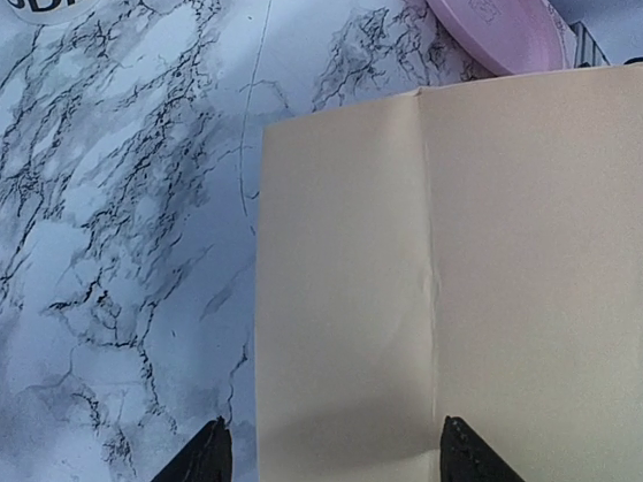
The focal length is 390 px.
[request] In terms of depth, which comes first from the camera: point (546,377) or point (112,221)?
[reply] Point (546,377).
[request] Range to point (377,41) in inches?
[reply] 9.6 in.
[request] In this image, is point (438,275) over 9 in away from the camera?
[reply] No.
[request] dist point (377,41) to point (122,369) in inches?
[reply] 9.9 in.
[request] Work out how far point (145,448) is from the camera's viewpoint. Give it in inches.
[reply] 6.0 in.
